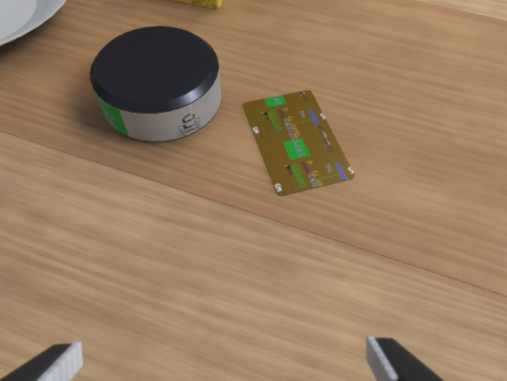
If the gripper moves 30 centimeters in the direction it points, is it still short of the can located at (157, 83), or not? No
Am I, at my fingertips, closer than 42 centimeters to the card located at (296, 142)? Yes
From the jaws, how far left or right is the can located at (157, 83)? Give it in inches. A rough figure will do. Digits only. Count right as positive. -2
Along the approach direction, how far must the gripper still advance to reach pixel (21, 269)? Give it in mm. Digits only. 130
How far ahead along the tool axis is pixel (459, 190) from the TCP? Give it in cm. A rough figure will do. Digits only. 17
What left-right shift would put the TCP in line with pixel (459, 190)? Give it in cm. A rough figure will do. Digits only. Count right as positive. +14
